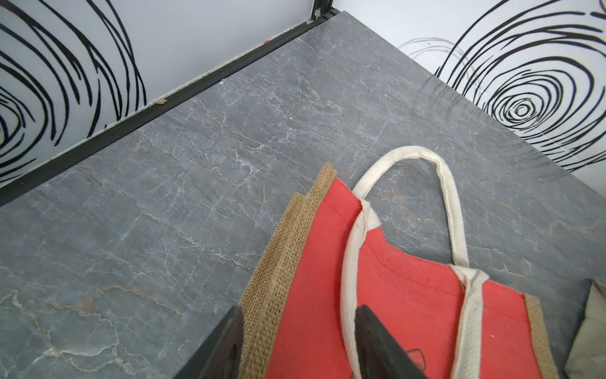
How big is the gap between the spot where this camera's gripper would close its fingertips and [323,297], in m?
0.098

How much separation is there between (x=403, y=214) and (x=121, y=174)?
0.968 ft

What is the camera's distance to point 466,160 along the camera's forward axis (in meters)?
0.319

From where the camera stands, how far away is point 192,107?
9.67 inches

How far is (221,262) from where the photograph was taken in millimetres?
185

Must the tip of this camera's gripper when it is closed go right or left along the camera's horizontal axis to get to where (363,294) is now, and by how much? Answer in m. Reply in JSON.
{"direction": "right", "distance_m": 0.057}

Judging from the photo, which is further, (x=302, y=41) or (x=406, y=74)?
(x=406, y=74)

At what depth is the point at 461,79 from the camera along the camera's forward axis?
1.357ft

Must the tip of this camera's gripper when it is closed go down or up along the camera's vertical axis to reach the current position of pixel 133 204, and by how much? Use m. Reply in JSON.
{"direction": "up", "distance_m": 0.040}

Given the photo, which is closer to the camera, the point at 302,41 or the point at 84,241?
the point at 84,241

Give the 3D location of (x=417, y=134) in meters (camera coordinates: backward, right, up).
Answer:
(-0.317, 0.175, 0.080)

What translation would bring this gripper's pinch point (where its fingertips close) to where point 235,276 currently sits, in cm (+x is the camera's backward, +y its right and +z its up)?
(-8.8, -5.7, -1.8)

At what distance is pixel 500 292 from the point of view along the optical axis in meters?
0.227

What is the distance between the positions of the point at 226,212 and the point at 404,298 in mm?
186

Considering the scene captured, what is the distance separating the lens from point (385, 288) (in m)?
0.200

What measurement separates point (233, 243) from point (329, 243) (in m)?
0.090

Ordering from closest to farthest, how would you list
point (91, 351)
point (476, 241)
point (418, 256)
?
point (91, 351) → point (418, 256) → point (476, 241)

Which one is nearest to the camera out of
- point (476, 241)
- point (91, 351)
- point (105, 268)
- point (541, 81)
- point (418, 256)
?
point (91, 351)

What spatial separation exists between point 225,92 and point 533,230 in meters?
0.448

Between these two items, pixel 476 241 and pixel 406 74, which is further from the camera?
pixel 406 74

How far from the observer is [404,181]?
27.2cm

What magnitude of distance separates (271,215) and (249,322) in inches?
3.47

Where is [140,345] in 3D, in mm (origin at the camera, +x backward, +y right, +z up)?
(-151, -115, -103)

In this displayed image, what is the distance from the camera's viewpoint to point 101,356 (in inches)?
5.68

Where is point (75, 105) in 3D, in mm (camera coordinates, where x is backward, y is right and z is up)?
(-229, -244, 88)

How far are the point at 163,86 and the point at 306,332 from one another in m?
0.335

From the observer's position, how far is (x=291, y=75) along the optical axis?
1.009ft
